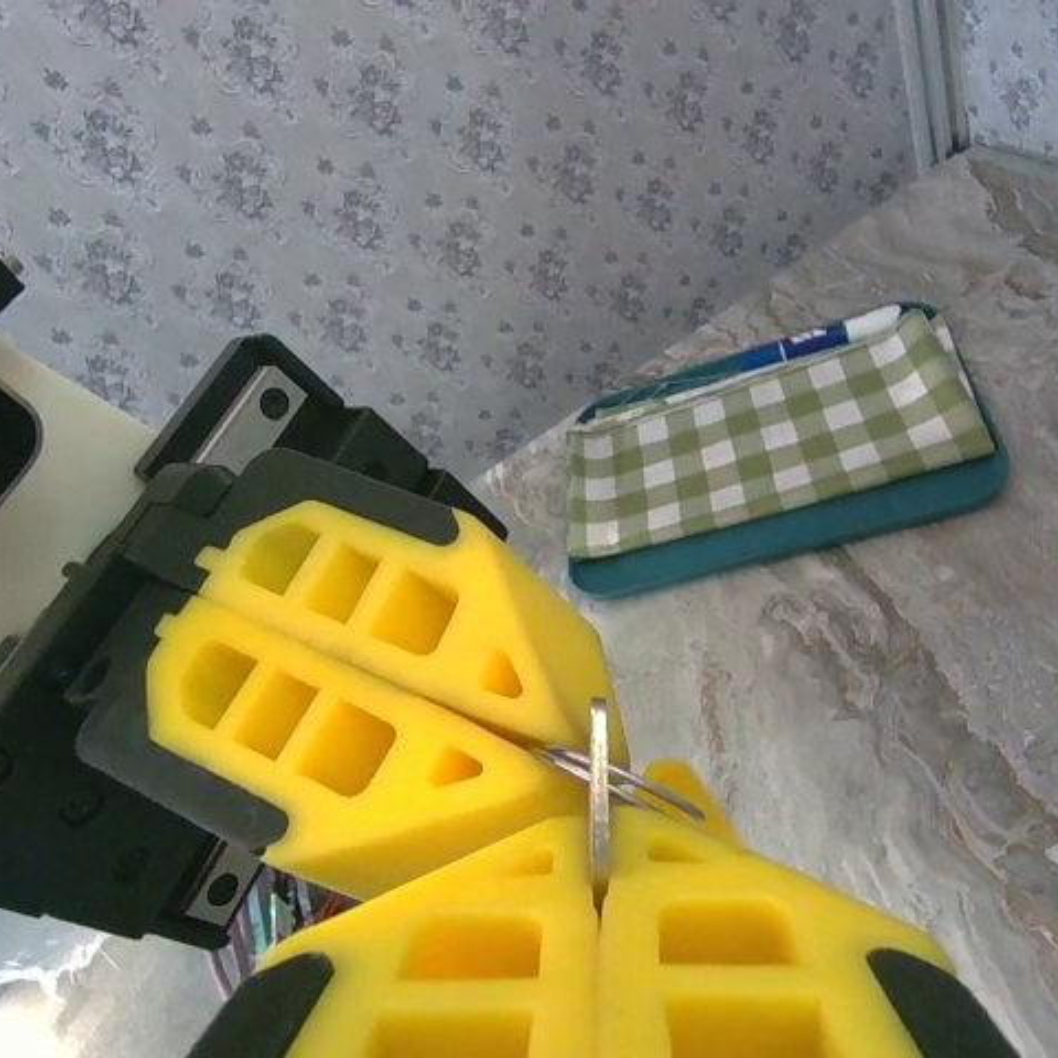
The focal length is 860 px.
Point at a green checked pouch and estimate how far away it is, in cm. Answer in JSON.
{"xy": [880, 408], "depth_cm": 62.0}
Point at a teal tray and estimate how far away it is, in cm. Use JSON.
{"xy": [953, 490], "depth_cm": 55.0}
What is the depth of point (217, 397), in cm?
15.7
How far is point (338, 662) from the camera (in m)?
0.112
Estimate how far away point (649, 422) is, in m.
0.717
